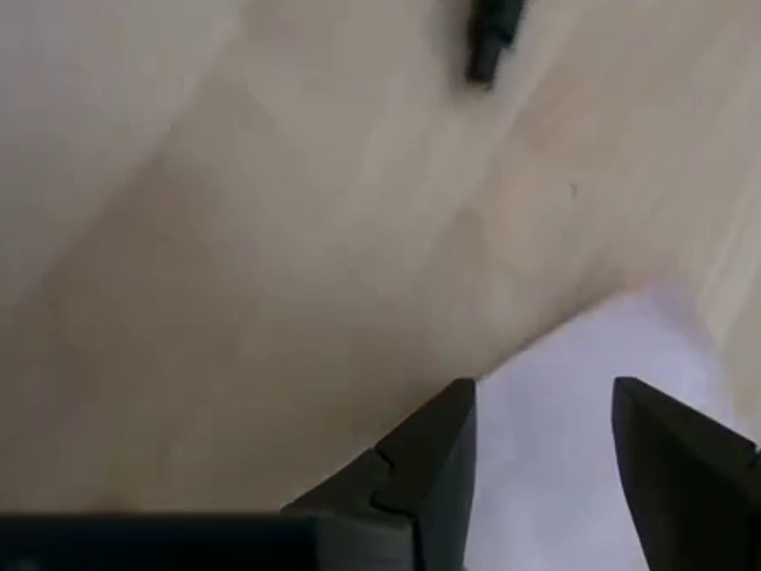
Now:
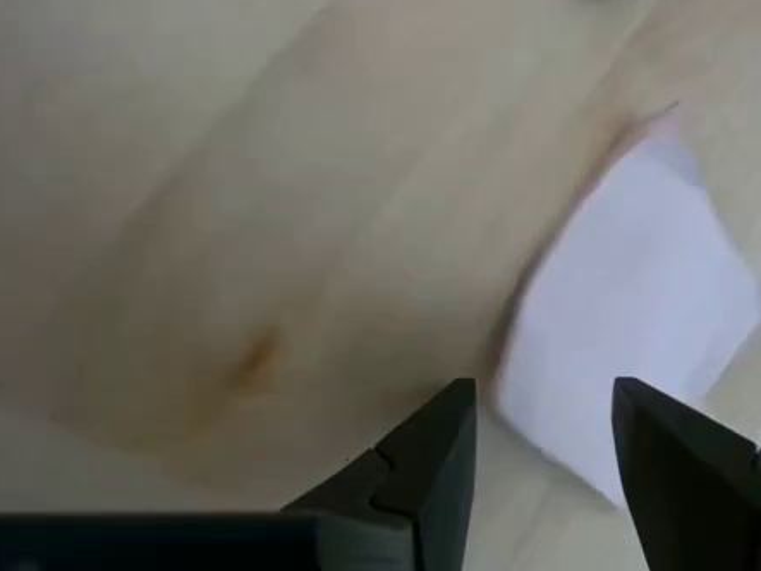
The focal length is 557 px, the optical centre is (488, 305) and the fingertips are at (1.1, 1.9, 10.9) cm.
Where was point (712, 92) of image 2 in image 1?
[619, 166]
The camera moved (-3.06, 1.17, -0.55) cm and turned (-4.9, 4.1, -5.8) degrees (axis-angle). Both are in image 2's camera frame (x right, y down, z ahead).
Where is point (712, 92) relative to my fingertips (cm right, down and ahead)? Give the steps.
In image 1: (619, 166)
Lens distortion: small
Without the rotation = (619, 166) rotated by (4.9, -4.1, 5.8) degrees = (596, 129)
Shift in x = 596 - 712 = -116 px
Pixels from centre = 596 - 488 = 108 px
Depth = (focal length * move right - pixels from centre * move ahead) / shift = (557 * (-3.06) - 108 * (-0.55)) / (-116) = (-1704.42 - (-59.4)) / (-116) = -1645.02 / (-116) = 14.2 cm
Right of the camera = (x - centre x) * depth / focal length = (712 - 488) * 14.2 / 557 = 5.7 cm
Down from the camera = (y - centre y) * depth / focal length = (92 - 305) * 14.2 / 557 = -5.4 cm
Offset = (right, down, depth) - fingertips = (5.7, -5.4, 14.2) - (1.1, 1.9, 10.9) = (4.6, -7.3, 3.3) cm
Is that point where the fingertips would close? no
